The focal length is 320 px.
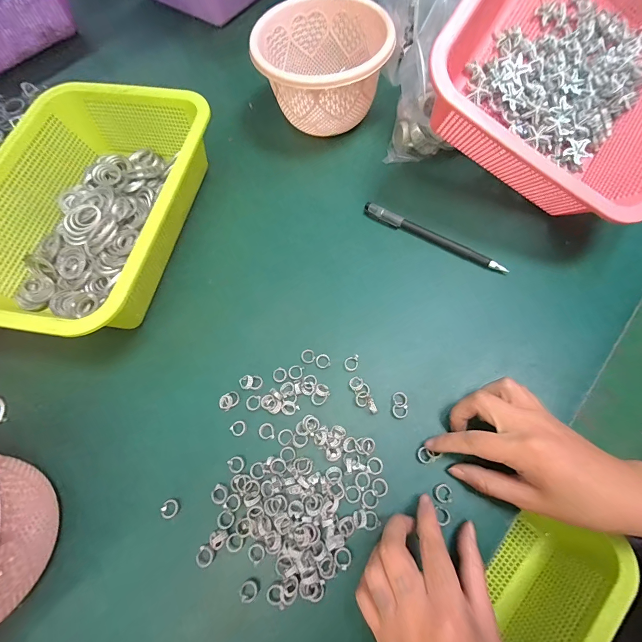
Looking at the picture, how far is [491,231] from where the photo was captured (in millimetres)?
317

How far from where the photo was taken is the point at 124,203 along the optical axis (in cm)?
35.2

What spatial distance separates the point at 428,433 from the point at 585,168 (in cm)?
31.1

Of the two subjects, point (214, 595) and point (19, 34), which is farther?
point (19, 34)

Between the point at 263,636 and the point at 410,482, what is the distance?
14.3cm

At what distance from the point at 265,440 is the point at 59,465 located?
0.17 meters

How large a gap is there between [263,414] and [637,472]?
26.5 cm

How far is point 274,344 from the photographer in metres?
0.30

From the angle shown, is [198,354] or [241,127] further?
[241,127]

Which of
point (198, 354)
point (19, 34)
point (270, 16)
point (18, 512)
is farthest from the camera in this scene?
point (19, 34)

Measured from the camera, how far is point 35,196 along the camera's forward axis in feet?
1.17

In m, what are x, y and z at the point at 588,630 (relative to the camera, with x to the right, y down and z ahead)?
(0.198, 0.229, 0.238)

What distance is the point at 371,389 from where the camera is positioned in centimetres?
28.1

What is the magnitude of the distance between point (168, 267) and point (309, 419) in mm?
217

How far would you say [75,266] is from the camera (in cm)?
33.6

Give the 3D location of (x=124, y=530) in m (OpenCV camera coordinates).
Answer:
(-0.149, 0.159, 0.257)

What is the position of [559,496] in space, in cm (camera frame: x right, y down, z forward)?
(15.0, 11.0, 20.1)

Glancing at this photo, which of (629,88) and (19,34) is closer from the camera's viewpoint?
(629,88)

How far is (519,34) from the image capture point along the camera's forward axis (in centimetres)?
31.3

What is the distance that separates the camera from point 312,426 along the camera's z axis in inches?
10.62

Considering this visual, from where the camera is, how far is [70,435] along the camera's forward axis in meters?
0.29

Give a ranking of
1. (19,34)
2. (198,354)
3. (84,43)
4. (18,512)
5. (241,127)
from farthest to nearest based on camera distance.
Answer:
(84,43) → (19,34) → (241,127) → (198,354) → (18,512)

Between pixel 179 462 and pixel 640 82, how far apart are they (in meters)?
0.57
